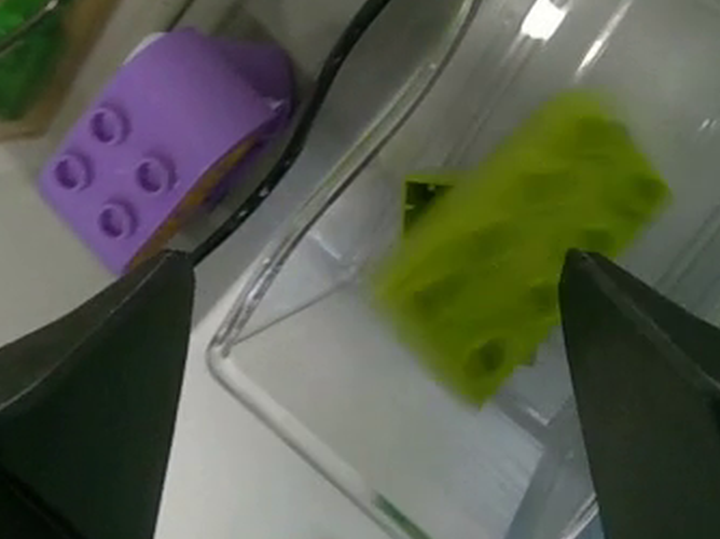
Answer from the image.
Prompt: What's the biggest dimension of the purple brick at <190, 104>?
Response: about 6.5 centimeters

Prompt: What does the purple brick at <190, 104> measure across?
Response: about 3.4 centimeters

Prompt: Need depth of the purple brick at <190, 104> from the camera.
Response: about 19.7 centimeters

